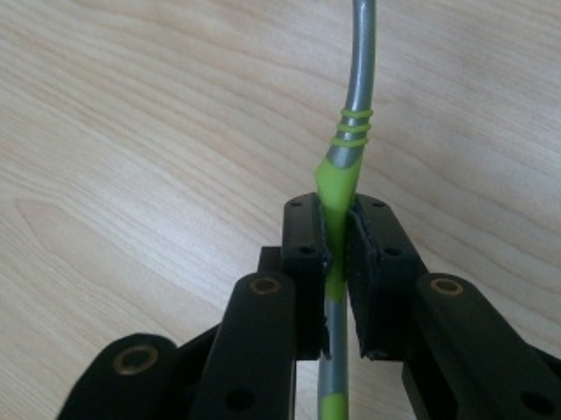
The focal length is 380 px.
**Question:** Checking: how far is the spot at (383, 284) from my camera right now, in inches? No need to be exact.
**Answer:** About 3in from the camera.

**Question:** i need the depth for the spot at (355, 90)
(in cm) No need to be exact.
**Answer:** I'd estimate 9cm.

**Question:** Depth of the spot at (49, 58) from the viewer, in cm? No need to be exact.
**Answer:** I'd say 21cm.

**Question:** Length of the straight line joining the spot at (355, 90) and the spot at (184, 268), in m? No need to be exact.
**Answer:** I'd say 0.12m.

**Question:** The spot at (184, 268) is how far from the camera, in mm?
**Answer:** 181mm or so.

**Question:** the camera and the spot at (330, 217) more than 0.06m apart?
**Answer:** Yes.

